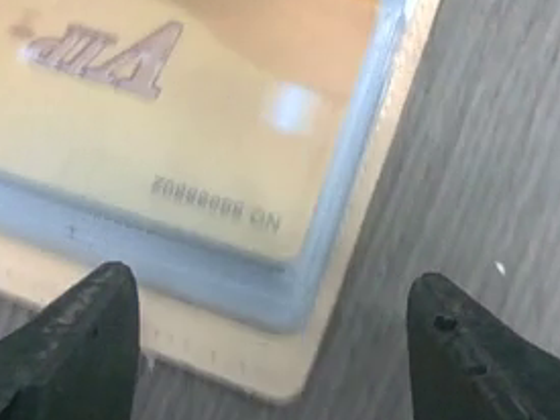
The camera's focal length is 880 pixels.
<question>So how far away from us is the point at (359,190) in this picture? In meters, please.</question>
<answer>around 0.168 meters</answer>
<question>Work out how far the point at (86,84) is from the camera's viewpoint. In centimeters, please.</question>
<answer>around 16.6 centimeters</answer>
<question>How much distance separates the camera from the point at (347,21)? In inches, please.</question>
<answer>around 6.4 inches</answer>
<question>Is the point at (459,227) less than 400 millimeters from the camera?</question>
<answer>yes</answer>
